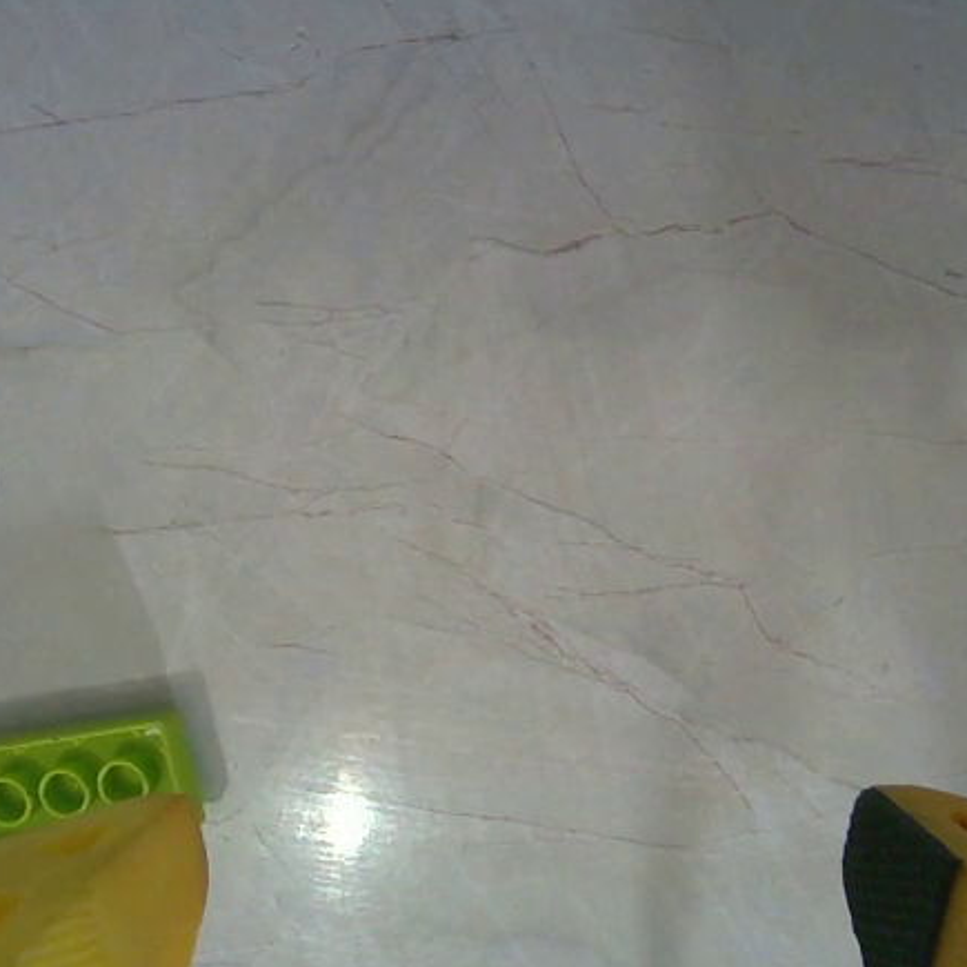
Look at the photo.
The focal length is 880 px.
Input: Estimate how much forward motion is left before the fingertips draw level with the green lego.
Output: Around 97 mm
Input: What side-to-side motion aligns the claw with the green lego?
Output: 127 mm left
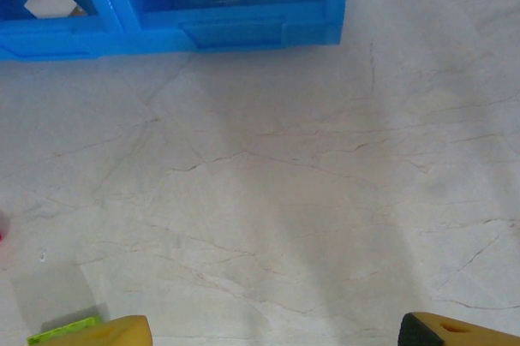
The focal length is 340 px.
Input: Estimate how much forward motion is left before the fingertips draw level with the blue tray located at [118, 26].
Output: Around 194 mm
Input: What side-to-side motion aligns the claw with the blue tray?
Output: 108 mm left
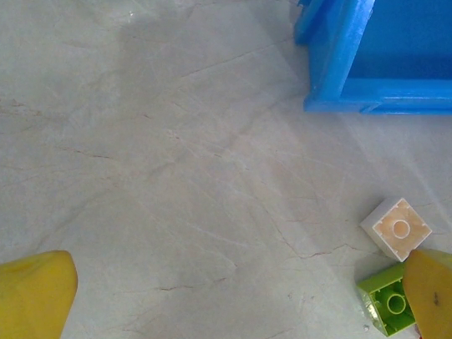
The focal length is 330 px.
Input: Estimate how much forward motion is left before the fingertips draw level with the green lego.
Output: Around 90 mm
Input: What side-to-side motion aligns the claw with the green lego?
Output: 100 mm right
